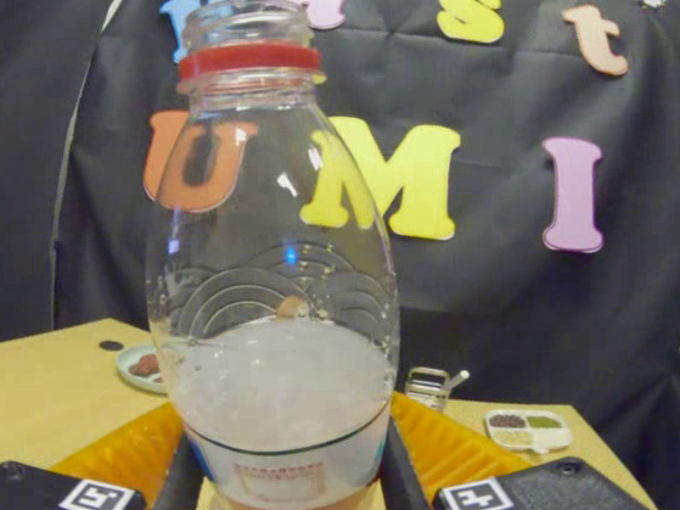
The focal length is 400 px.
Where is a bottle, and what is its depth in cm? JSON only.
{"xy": [269, 270], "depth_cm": 8.2}
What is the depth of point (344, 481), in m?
0.093
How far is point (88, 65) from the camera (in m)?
1.177
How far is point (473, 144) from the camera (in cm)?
80.2
